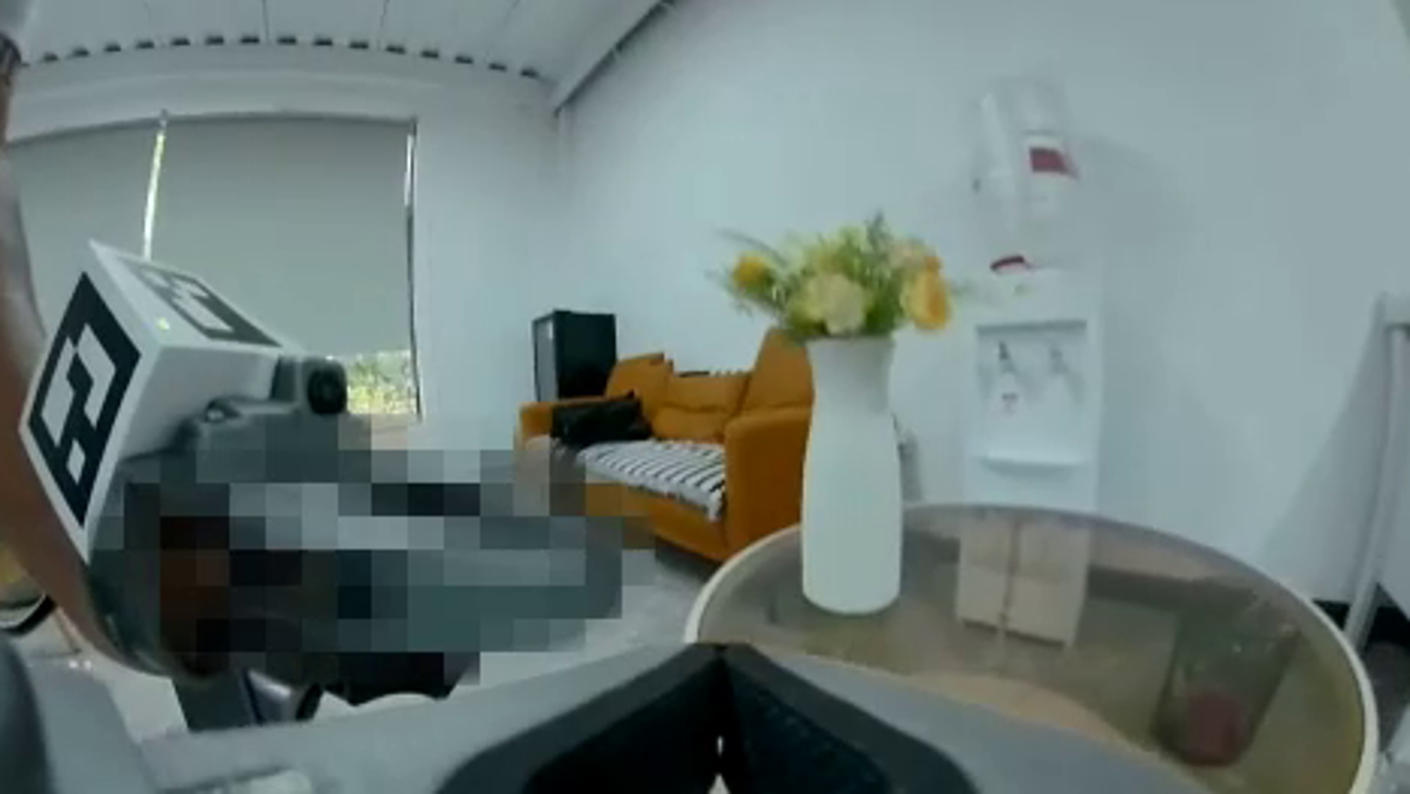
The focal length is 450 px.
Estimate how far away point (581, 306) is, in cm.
302.8
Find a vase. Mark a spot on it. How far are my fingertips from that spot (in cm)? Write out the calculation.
Where the fingertips would meet: at (701, 626), depth ≈ 10.7 cm
Vase: at (852, 469), depth ≈ 38.0 cm
Ahead = object depth − fingertip depth = 38.0 − 10.7 = 27.3 cm
Right of the fingertips ≈ 11.3 cm
Down from the fingertips ≈ -0.4 cm
Straight-line distance = √(ahead² + right² + down²) = √(27.3² + 11.3² + (-0.4)²) = 29.5 cm
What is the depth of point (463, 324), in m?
2.765
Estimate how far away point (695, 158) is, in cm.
207.1
